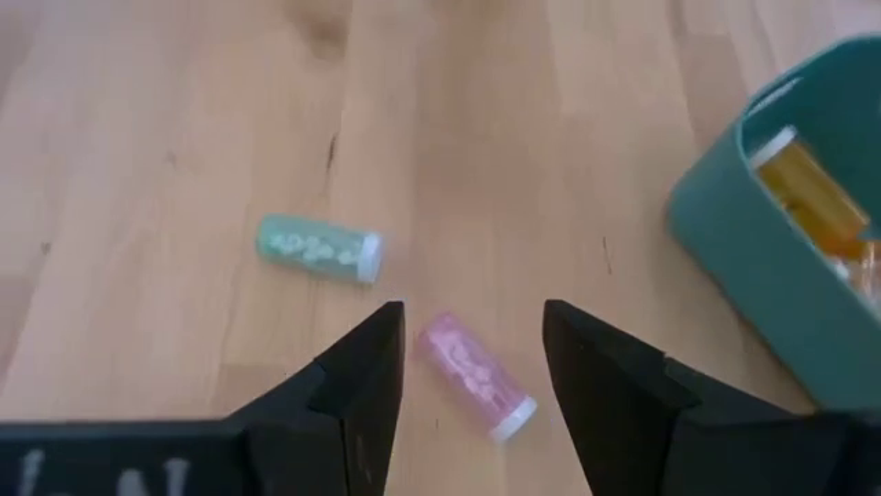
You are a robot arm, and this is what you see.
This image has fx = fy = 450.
With the camera unmoved, the horizontal direction the yellow bottle @ (821, 207) must move in to be centred is left.
As seen in the photo, from the teal bottle @ (313, 245) the gripper is off to the right.
